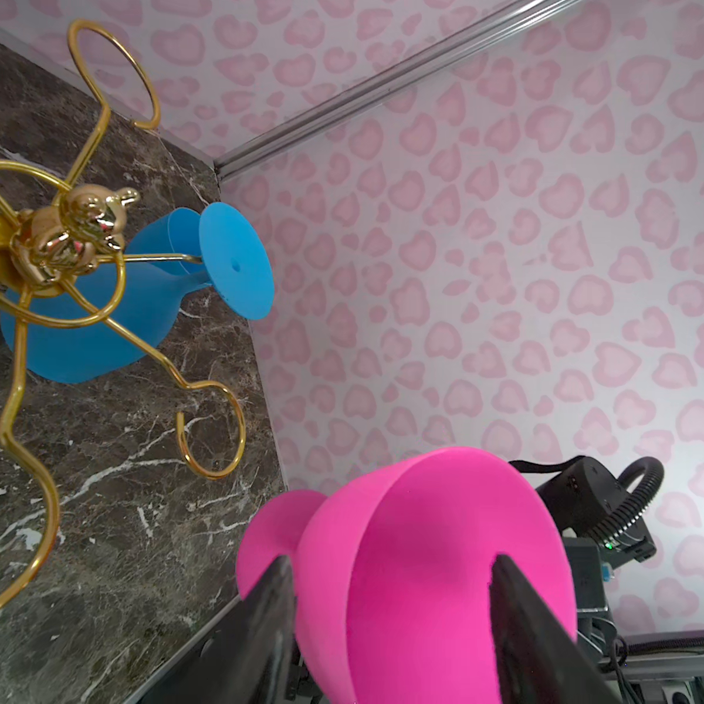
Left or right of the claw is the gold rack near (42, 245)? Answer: left
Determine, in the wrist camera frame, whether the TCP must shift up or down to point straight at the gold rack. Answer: up
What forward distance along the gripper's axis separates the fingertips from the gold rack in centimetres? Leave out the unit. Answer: 9.6
